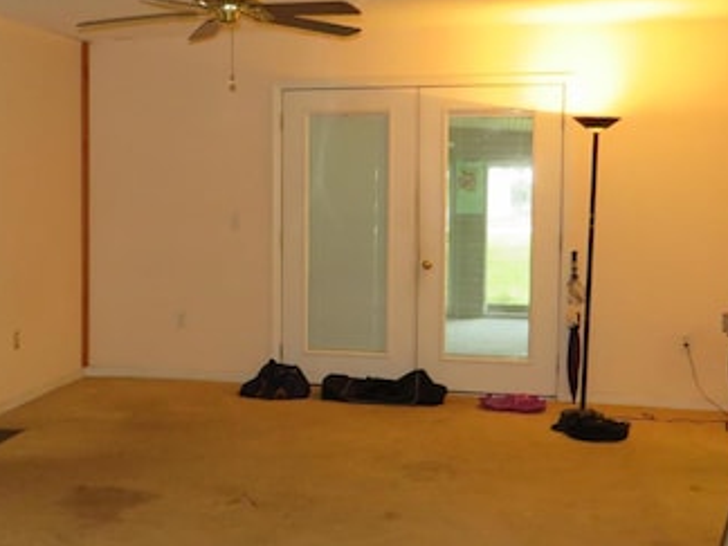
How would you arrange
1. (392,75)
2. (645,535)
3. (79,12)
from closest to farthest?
1. (645,535)
2. (79,12)
3. (392,75)

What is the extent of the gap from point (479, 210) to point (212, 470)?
2747 mm

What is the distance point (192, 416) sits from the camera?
19.8 feet

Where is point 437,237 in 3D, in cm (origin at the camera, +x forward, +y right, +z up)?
(675, 48, 24)

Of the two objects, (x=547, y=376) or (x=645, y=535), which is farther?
(x=547, y=376)

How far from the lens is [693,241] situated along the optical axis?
6558 mm

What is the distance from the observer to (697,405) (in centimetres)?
662

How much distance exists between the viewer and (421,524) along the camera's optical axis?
4.26 meters

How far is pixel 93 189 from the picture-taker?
23.3 feet

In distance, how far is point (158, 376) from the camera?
7.09 meters

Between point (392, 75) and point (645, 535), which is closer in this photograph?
point (645, 535)

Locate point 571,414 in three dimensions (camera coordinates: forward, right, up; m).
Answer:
(6.06, 1.20, -0.83)

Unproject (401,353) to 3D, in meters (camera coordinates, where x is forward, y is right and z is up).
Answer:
(6.87, 0.24, -0.55)

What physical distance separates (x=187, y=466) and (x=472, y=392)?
8.04 ft

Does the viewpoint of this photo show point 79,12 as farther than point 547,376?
No

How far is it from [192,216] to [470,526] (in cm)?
351

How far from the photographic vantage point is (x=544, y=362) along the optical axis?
677cm

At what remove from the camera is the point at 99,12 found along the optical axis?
568cm

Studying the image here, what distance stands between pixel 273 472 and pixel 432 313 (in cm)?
222

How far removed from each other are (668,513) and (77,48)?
4858mm

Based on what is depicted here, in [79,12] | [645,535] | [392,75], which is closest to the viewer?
[645,535]

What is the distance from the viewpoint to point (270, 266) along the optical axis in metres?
6.93

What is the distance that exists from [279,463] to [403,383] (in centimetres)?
170
